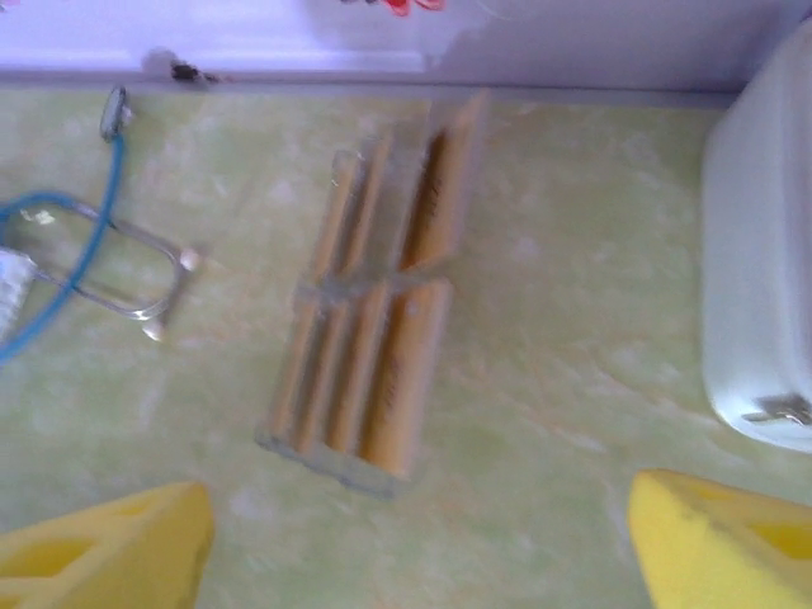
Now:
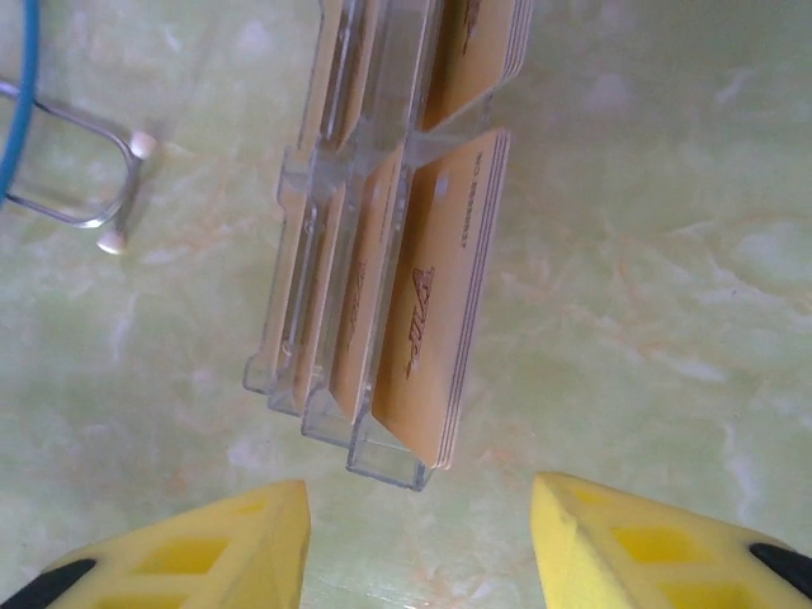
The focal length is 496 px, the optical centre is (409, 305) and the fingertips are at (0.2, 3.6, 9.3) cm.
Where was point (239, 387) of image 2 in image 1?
[247, 446]
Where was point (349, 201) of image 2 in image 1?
[349, 311]
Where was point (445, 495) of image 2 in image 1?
[403, 537]
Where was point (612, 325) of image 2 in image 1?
[527, 408]
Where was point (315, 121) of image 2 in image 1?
[324, 254]
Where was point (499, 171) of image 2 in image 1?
[446, 304]
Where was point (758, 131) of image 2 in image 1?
[620, 281]
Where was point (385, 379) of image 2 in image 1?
[370, 431]
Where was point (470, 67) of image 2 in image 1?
[430, 238]
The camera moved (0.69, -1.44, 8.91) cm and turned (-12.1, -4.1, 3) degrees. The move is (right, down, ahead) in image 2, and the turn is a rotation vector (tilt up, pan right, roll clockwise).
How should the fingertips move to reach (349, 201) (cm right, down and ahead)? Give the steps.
Match in image 1: (349, 311)
Lens distortion: small
Corrected for the turn = (349, 311) rotated by (12.1, 4.1, -3) degrees = (382, 207)
Shift in x = 382 - 349 = 33 px
Pixels from centre = 382 - 409 = -27 px
Depth = (focal length * move right - pixels from centre * move ahead) / shift = (496 * 0.69 - (-27) * 8.91) / 33 = (342.24 - (-240.57)) / 33 = 582.81 / 33 = 17.7 cm
Right of the camera = (x - centre x) * depth / focal length = (349 - 409) * 17.7 / 496 = -2.1 cm
Down from the camera = (y - centre y) * depth / focal length = (201 - 305) * 17.7 / 496 = -3.7 cm
From the fingertips = (right, down, depth) - fingertips = (-2.1, -3.7, 17.7) - (0.2, 3.6, 9.3) = (-2.3, -7.3, 8.4) cm
Between the fingers? no
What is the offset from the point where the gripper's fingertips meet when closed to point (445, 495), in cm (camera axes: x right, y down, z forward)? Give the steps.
Match in image 1: (403, 537)
Lens distortion: small
Corrected for the turn = (403, 537) rotated by (12.1, 4.1, -3) degrees = (447, 419)
Shift in y = 419 - 495 = -76 px
Pixels from centre = 419 - 305 = 114 px
Depth = (focal length * move down - pixels from centre * move ahead) / shift = (496 * (-1.44) - 114 * 8.91) / (-76) = (-714.24 - 1015.74) / (-76) = -1729.98 / (-76) = 22.8 cm
Right of the camera = (x - centre x) * depth / focal length = (445 - 409) * 22.8 / 496 = 1.7 cm
Down from the camera = (y - centre y) * depth / focal length = (495 - 305) * 22.8 / 496 = 8.7 cm
From the fingertips = (right, down, depth) - fingertips = (1.7, 8.7, 22.8) - (0.2, 3.6, 9.3) = (1.5, 5.1, 13.5) cm
Between the fingers? no
